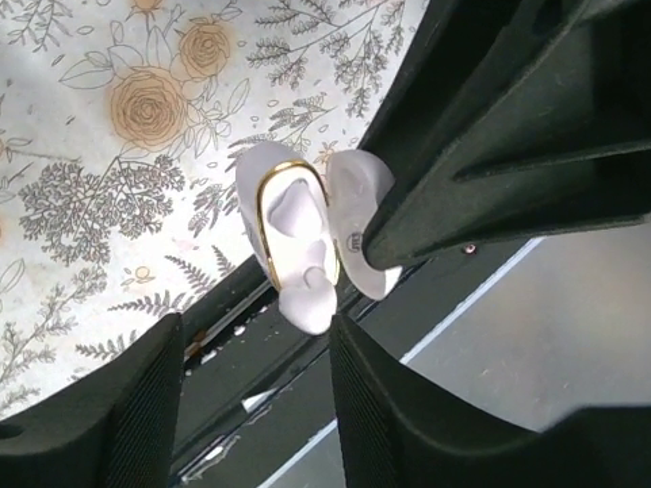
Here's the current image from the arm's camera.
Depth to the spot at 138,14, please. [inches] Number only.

10.6

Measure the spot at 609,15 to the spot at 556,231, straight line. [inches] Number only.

2.3

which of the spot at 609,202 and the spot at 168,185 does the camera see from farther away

spot at 168,185

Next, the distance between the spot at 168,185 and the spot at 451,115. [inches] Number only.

7.8

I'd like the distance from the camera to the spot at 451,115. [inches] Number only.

5.9

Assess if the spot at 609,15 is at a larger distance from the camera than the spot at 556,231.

no

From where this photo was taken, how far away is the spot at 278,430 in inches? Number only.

16.2

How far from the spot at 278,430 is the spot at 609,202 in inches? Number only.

12.1

